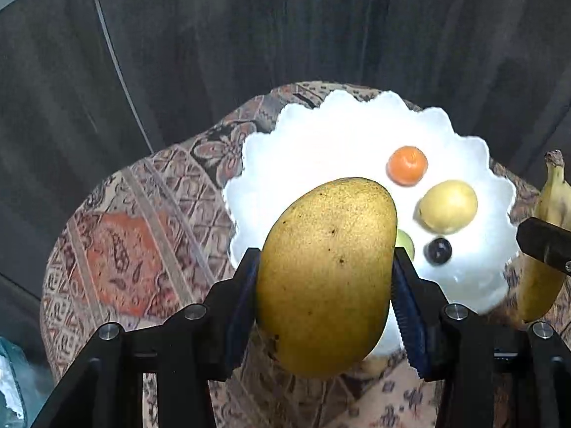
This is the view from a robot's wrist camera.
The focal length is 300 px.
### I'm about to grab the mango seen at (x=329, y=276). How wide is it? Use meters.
About 0.045 m.

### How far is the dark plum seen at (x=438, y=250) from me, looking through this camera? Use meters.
The dark plum seen at (x=438, y=250) sits about 0.275 m away.

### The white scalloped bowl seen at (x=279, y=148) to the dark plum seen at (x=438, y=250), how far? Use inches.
It comes to 7.6 in.

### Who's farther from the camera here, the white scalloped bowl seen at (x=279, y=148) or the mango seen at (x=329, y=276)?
Looks like the white scalloped bowl.

